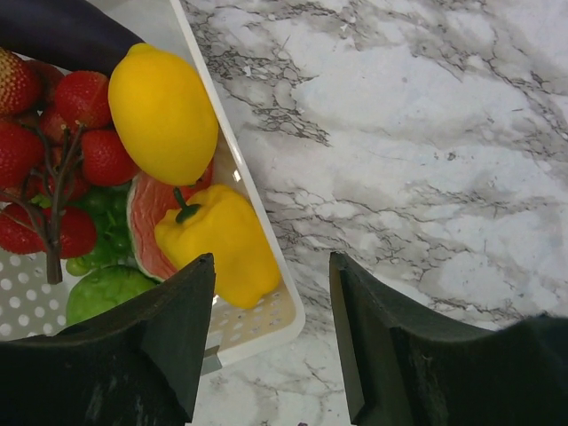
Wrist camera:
Depth check: which is nearer the camera, the round yellow fruit seen at 164,120 or the white basket seen at 32,305? Use a full sentence.

The nearer to the camera, of the round yellow fruit seen at 164,120 and the white basket seen at 32,305, is the round yellow fruit.

The round yellow fruit seen at 164,120 length? Use a full sentence.

The actual length of the round yellow fruit seen at 164,120 is close to 90 mm.

Report the depth value at the yellow bell pepper seen at 217,222. Use a full sentence.

The yellow bell pepper seen at 217,222 lies at roughly 226 mm from the camera.

What's the minimum gripper opening that fits around the round yellow fruit seen at 164,120? Use a full sentence.

To grasp the round yellow fruit seen at 164,120, the gripper must open about 59 mm.

